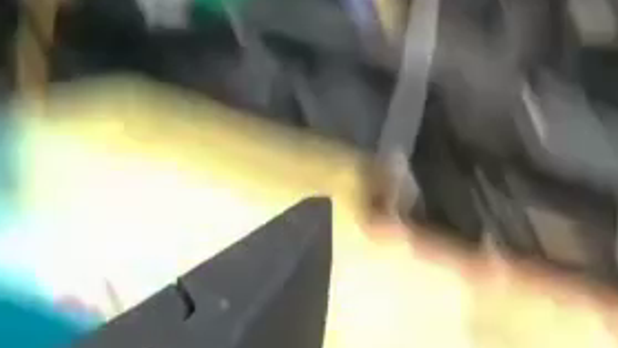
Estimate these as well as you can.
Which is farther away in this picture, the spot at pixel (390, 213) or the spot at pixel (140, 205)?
the spot at pixel (390, 213)
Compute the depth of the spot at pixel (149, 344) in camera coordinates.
6.5 centimeters
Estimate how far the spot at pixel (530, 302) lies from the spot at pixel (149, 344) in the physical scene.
68.6 centimeters
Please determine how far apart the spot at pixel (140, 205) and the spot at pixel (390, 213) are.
28.5 centimeters
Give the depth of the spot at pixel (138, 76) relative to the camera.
227.3 centimeters
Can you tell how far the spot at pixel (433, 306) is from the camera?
63.9 centimeters
